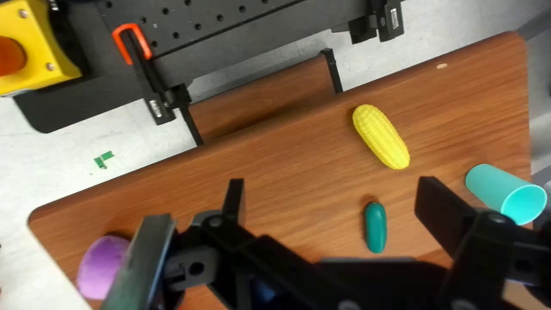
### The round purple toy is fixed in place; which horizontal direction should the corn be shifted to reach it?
left

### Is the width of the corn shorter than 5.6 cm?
Yes

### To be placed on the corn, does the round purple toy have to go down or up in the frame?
up

